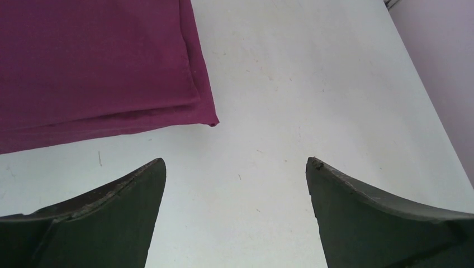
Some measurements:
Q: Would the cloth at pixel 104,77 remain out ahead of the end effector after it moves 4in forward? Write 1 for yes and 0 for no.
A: 1
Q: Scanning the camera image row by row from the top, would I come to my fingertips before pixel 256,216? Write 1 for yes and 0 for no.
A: 1
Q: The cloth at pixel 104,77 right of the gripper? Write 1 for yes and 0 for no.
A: 0
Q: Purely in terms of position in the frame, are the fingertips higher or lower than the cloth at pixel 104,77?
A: lower
